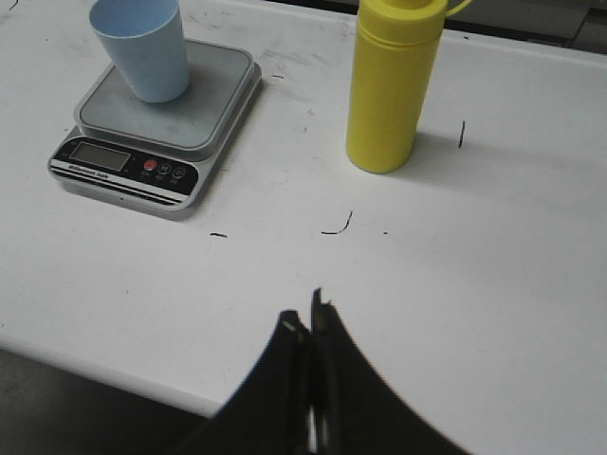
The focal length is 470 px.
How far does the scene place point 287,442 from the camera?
0.063 m

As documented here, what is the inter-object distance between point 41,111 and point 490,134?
1.553 feet

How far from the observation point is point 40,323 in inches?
14.72

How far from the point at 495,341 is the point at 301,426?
1.095ft

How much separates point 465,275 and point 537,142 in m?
0.177

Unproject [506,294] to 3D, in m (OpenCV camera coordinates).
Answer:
(0.168, 0.063, 0.383)

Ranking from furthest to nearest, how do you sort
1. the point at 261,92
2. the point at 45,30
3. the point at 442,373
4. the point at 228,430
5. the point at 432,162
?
1. the point at 45,30
2. the point at 261,92
3. the point at 432,162
4. the point at 442,373
5. the point at 228,430

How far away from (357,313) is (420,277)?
6.4 cm

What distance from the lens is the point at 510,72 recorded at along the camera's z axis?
52.8 centimetres

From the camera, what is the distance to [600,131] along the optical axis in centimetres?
47.9

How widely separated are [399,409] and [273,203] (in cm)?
36.8

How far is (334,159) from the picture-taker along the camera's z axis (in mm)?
462

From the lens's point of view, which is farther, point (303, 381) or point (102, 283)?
point (102, 283)

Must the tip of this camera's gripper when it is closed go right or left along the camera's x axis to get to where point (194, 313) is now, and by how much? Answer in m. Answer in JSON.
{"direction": "left", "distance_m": 0.088}

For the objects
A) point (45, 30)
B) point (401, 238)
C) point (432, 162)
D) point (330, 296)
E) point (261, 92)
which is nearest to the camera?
point (330, 296)

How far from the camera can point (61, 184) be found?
0.450 m

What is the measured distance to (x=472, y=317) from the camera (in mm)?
372

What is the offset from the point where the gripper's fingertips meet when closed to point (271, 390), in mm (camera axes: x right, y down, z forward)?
(-8, -3, -39)

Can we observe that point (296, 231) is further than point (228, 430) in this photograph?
Yes

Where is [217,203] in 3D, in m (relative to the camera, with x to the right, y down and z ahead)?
(-0.077, -0.012, 0.434)

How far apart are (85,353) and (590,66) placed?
1.930ft

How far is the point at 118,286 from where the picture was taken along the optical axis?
39.0 centimetres

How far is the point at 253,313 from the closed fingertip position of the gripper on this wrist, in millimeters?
267

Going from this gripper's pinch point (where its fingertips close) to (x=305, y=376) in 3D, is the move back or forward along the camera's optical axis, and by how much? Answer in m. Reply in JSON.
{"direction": "back", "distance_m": 0.030}

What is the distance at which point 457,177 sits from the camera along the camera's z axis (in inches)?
17.67

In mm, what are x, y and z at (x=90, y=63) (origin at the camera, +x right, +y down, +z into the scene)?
(-244, -177, 546)

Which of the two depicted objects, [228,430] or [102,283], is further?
[102,283]
